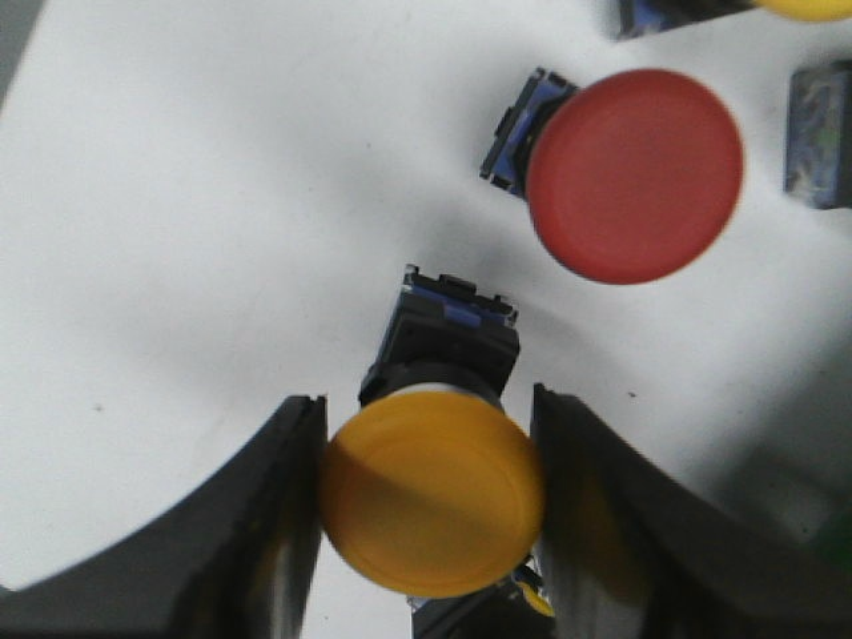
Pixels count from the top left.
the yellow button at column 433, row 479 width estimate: 1.5 inches
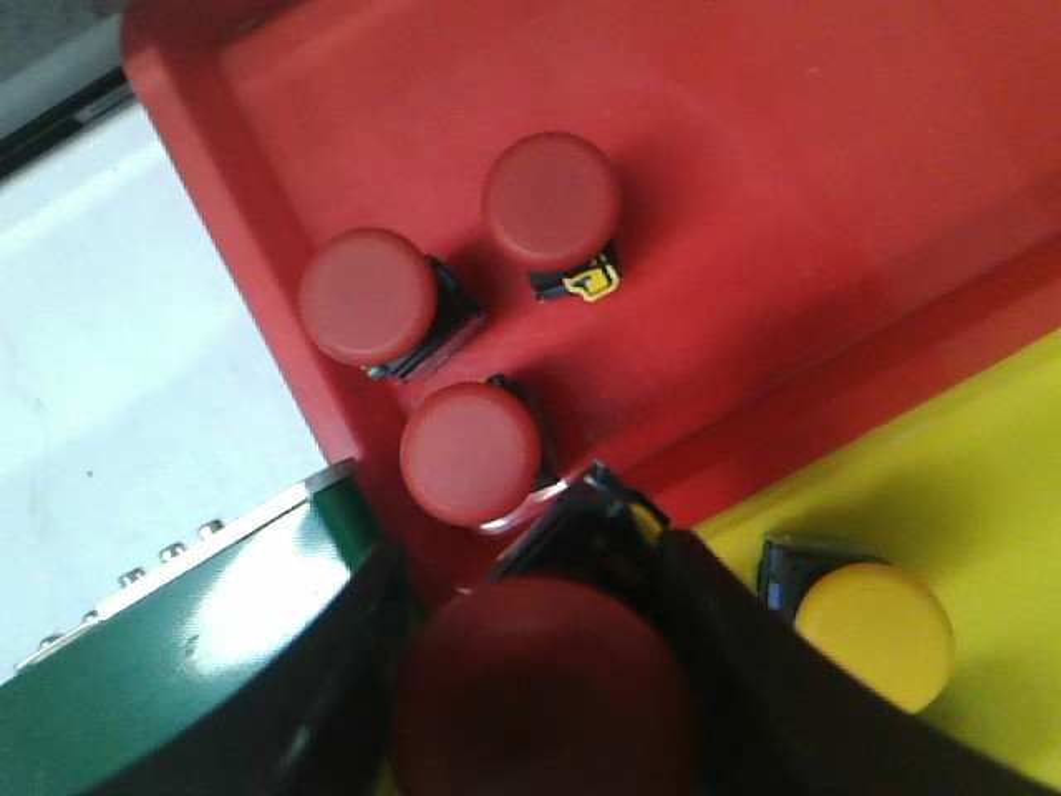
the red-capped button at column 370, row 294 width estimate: 1.5 inches
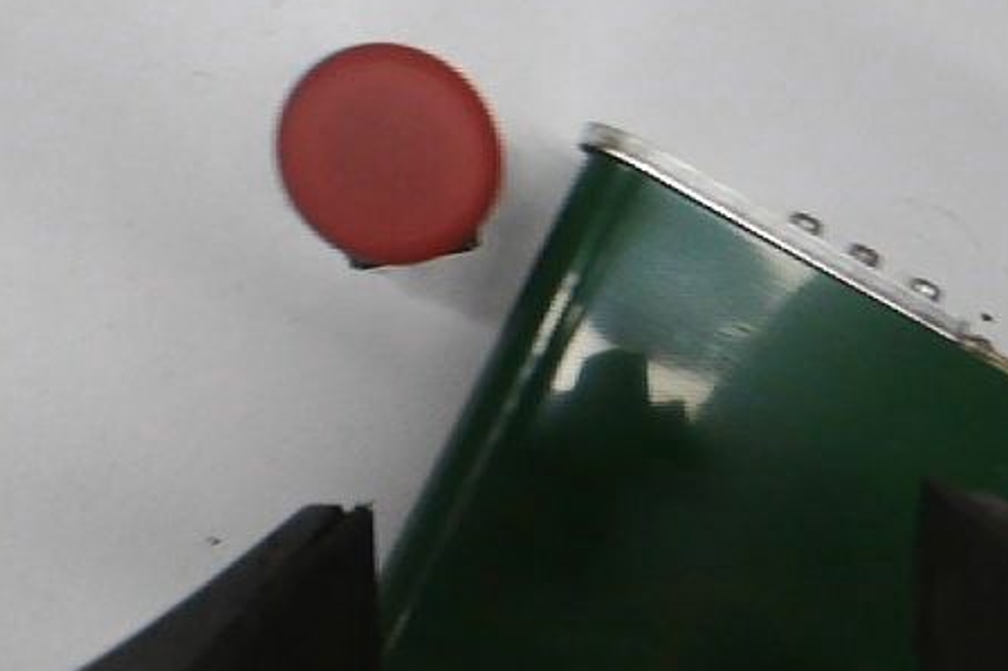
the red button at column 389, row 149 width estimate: 1.4 inches
